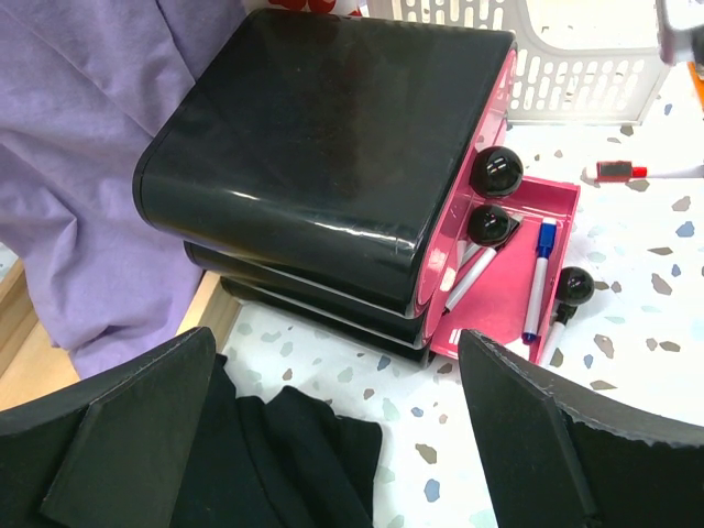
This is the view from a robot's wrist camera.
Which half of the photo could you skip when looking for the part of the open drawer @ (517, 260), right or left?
Left.

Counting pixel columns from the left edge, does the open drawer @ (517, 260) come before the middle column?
No.

